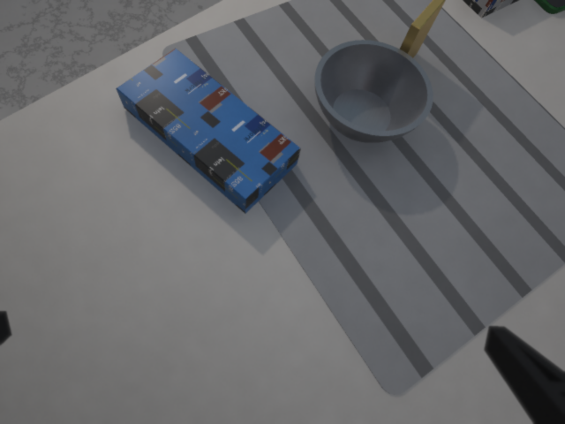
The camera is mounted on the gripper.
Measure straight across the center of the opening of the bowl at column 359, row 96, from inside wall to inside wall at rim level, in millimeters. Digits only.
88
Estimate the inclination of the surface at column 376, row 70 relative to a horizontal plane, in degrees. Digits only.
61
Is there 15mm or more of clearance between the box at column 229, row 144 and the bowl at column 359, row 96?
yes
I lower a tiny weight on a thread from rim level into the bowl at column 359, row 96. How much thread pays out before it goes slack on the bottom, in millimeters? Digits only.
36
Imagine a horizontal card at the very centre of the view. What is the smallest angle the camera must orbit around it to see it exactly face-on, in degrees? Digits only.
24
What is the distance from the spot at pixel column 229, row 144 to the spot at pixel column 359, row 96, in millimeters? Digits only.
136
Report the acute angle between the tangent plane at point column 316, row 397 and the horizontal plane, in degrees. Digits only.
0
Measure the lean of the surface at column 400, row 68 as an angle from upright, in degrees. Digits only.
21
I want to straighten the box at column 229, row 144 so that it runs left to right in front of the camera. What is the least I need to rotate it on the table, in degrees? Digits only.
41
